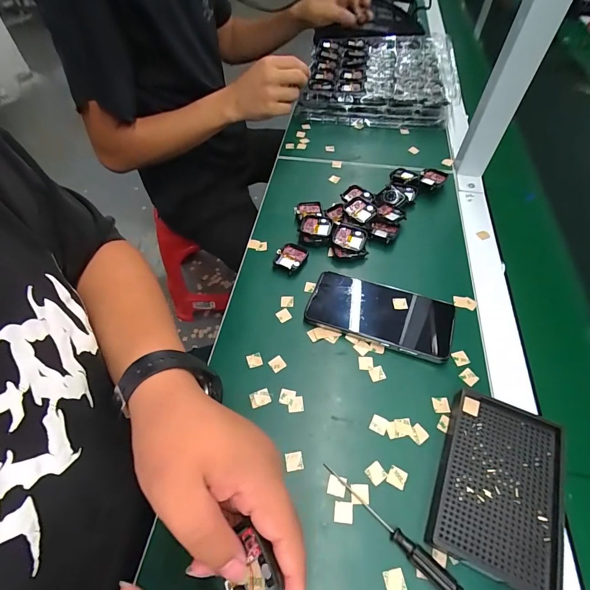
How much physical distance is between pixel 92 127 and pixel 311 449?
62.7cm

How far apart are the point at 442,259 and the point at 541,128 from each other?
1.049 m

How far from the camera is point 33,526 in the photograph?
8.15 inches

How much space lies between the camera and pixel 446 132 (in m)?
0.642

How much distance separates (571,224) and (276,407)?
5.803 feet

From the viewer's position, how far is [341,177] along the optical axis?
0.577m

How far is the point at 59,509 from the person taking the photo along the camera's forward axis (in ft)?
0.734

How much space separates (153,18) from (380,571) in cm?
77.1

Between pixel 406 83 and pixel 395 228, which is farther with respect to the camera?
pixel 406 83

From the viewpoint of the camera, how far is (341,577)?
27.1cm

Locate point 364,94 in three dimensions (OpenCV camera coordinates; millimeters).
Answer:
(127, -369, 631)

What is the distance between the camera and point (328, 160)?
593 millimetres

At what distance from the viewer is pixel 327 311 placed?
1.319ft

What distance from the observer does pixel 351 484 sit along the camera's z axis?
0.304 m

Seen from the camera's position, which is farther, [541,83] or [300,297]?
[541,83]

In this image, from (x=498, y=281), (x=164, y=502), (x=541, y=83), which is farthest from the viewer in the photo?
(x=541, y=83)

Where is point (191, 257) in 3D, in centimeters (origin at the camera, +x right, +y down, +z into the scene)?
(-41.7, -15.1, 137.7)

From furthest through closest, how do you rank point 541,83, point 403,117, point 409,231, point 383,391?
point 541,83
point 403,117
point 409,231
point 383,391

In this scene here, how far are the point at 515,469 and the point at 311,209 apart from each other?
1.286 feet

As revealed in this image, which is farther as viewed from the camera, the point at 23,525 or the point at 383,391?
the point at 383,391

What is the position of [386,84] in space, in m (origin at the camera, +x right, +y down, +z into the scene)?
(0.172, -0.395, 0.643)

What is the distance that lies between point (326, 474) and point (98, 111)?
2.086 feet

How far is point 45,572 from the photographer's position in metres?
0.211
